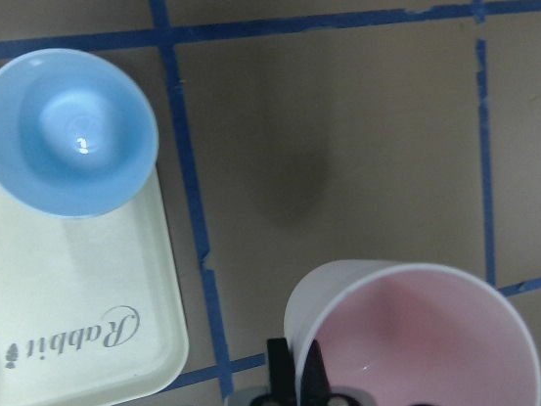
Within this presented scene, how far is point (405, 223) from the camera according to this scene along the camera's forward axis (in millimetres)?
365

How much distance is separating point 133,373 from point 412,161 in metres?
0.26

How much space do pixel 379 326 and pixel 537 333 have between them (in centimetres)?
30.5

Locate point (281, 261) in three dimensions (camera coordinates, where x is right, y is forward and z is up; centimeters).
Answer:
(0.8, 33.8, -4.4)

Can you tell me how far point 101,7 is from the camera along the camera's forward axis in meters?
0.27

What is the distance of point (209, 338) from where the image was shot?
33.1cm

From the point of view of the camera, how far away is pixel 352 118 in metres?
0.34

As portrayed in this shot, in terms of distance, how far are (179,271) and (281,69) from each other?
15.7 centimetres

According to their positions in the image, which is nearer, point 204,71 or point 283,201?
point 204,71

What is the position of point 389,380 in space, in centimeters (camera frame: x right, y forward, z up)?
(5.1, 19.6, -7.6)

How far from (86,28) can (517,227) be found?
372 mm

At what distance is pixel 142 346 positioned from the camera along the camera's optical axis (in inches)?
12.37

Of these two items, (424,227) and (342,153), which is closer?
(342,153)

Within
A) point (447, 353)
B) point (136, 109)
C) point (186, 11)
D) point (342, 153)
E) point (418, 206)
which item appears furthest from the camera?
point (418, 206)

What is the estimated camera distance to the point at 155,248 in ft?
1.00

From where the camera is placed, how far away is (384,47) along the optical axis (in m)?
0.34

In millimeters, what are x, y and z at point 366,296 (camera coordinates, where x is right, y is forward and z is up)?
(43, 207, -43)

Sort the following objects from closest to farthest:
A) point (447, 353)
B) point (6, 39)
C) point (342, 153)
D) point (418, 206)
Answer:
point (447, 353), point (6, 39), point (342, 153), point (418, 206)

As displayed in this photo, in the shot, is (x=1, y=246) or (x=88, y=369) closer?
(x=1, y=246)

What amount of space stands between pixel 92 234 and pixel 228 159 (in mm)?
102

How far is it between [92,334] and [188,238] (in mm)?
91

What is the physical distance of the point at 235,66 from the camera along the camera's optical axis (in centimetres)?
30.4

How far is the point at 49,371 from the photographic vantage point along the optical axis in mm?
297
